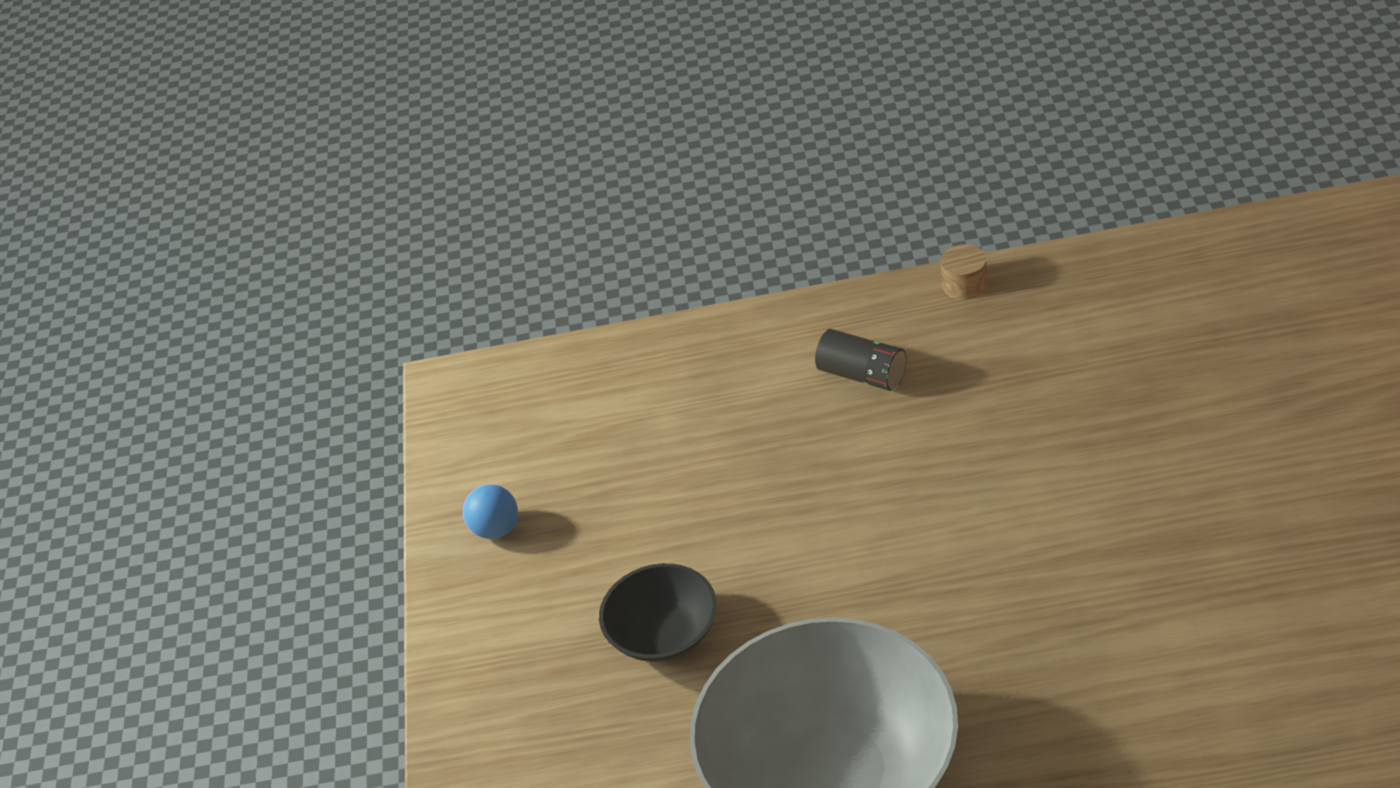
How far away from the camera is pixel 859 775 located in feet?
4.13

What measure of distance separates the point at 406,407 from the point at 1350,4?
81.39 inches

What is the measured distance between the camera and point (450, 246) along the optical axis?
9.916 feet

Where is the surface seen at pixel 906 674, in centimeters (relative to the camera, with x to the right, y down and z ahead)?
(13.2, 18.0, 127.4)

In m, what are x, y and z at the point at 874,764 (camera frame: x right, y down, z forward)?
(0.111, 0.235, 1.263)

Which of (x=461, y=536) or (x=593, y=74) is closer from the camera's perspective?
(x=461, y=536)

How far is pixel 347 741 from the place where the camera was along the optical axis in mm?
2396

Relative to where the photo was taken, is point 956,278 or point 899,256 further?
point 899,256

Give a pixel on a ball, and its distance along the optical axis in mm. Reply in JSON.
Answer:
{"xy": [490, 511], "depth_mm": 1426}

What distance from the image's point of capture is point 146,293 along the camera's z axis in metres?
3.06

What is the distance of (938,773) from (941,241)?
68.34 inches

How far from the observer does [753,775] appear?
4.153 feet

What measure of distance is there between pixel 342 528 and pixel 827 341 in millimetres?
1299

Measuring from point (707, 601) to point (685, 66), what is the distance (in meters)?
2.01

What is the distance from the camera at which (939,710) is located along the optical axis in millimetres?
1246

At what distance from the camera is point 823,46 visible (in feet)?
10.61

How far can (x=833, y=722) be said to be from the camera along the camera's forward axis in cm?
129.0

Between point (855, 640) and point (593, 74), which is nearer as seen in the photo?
point (855, 640)

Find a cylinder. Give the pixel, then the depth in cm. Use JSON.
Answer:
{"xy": [964, 271], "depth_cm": 153.8}
